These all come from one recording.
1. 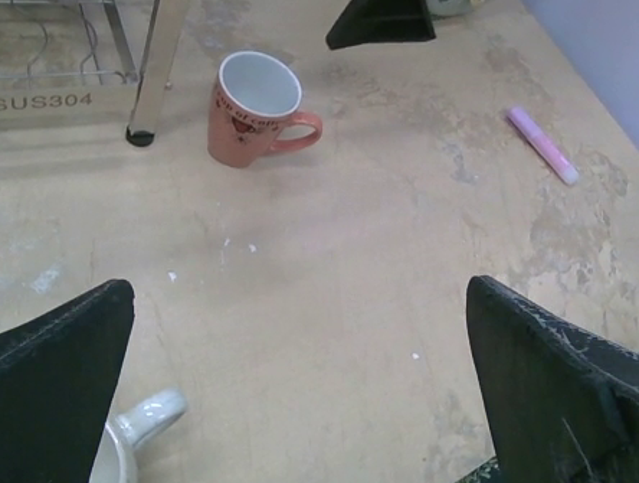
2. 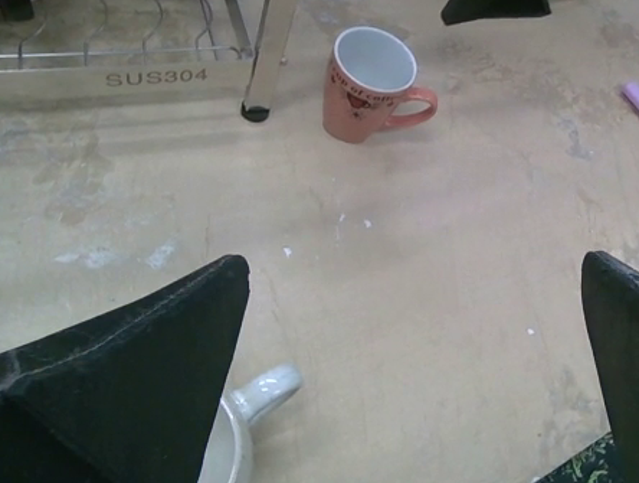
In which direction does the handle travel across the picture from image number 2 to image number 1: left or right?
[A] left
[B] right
A
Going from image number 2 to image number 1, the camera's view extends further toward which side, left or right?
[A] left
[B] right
B
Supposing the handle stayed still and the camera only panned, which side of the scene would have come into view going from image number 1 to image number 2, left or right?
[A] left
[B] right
A
